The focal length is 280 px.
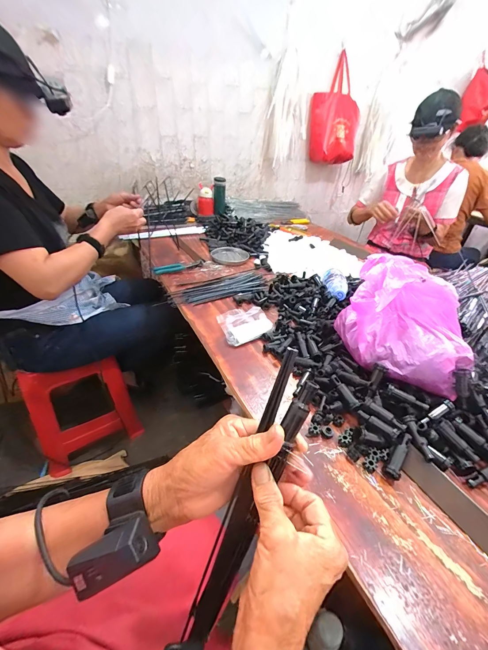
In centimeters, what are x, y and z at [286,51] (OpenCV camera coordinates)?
(18.5, -118.7, 122.9)

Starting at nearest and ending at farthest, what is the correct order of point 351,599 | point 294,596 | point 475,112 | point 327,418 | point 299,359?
point 294,596
point 327,418
point 299,359
point 351,599
point 475,112

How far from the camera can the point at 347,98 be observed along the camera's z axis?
57.83 inches

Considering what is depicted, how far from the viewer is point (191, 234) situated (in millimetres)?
1241

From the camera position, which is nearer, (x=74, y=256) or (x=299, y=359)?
(x=299, y=359)

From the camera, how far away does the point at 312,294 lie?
751mm

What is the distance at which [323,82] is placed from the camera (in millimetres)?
1376

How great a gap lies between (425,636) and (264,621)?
0.214 meters

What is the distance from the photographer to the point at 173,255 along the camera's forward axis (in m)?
1.071

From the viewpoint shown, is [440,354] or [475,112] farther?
[475,112]

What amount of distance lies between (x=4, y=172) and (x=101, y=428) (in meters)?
0.870

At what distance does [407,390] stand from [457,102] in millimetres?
1290

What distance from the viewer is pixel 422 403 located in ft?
1.494

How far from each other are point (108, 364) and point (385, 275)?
2.935 feet

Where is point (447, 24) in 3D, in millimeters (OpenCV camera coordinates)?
(1110, -1643, 1545)

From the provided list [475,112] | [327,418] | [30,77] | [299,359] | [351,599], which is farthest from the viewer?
[475,112]

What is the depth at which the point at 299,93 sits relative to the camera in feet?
4.413

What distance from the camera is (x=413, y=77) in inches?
61.75

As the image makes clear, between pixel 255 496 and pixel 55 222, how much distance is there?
89.9 centimetres

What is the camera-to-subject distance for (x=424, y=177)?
4.269ft

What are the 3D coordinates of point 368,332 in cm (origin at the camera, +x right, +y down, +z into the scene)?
(22.0, 1.4, 50.0)

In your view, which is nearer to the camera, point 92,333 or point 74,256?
point 74,256

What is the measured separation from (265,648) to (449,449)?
0.372 metres
